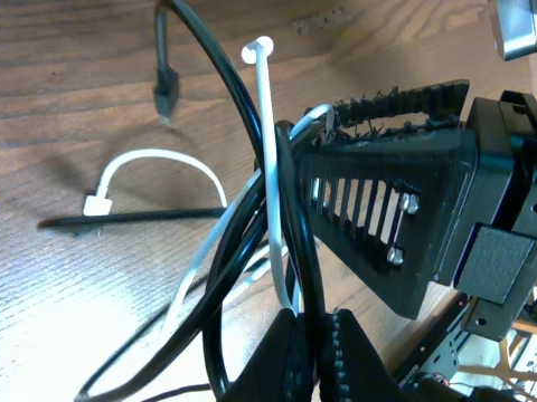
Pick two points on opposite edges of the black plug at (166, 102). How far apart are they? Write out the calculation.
True size ≈ 4.4 cm
Endpoints: (166, 66), (166, 124)
Size in the image = 124 − 66 = 58 px
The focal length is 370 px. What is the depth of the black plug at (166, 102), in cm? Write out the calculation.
Depth = focal length × true size / size in the image = 370 × 4.4 / 58 = 28.1 cm
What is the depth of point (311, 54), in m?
0.363
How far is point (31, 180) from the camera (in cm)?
22.8
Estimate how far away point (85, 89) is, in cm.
24.3
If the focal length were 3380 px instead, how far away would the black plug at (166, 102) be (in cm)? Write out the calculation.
Depth = focal length × true size / size in the image = 3380 × 4.4 / 58 = 256.4 cm
